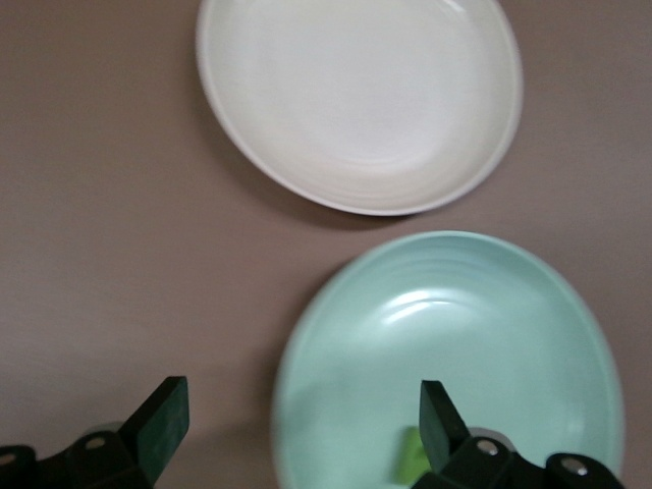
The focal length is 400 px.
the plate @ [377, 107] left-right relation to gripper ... right
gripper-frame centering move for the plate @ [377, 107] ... 4.1 cm right and 14.6 cm up
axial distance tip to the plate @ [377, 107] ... 10.5 cm
